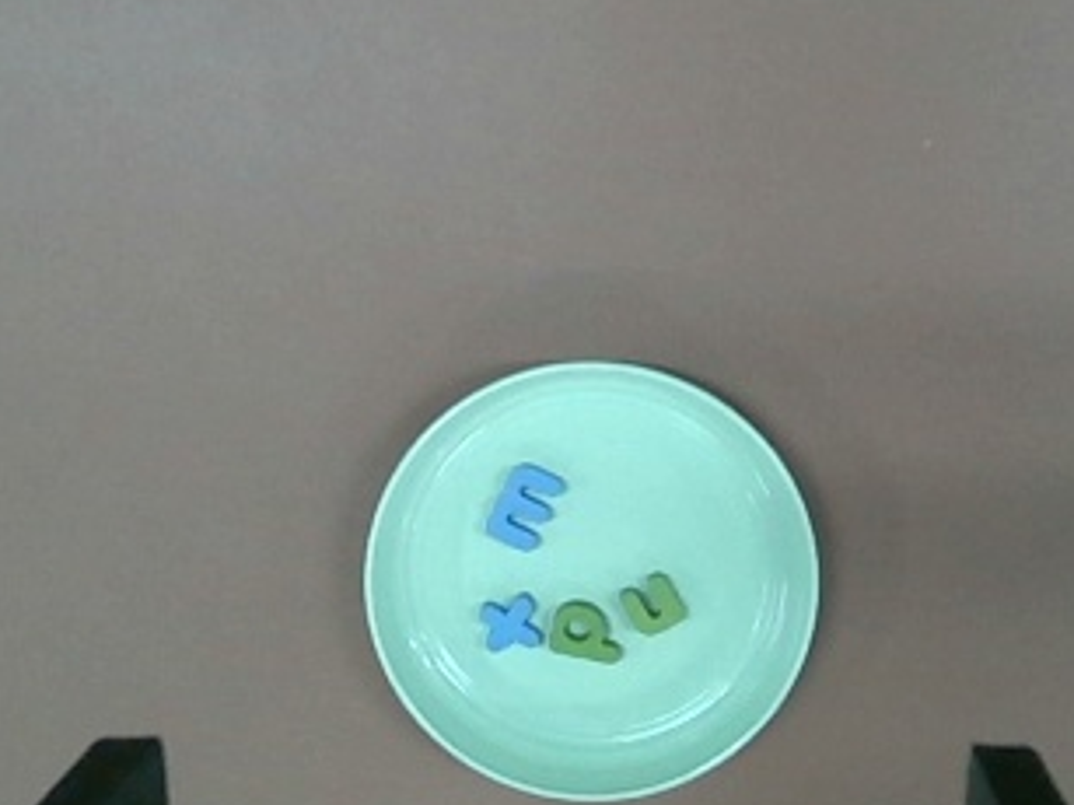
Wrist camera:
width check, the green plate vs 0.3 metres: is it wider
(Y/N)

N

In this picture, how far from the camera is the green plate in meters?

Approx. 0.622 metres

